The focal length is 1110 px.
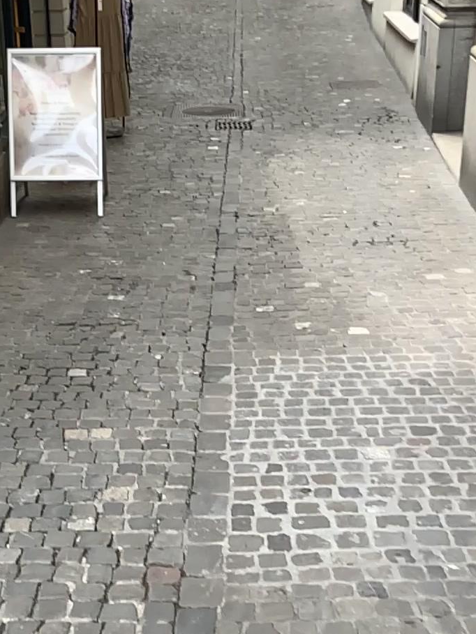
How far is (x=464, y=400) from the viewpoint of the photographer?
4.57 metres

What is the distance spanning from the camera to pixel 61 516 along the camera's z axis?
11.8ft

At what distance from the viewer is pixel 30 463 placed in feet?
13.0

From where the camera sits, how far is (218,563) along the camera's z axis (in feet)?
10.9

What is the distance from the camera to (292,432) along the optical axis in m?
4.27

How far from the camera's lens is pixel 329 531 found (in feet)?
11.6
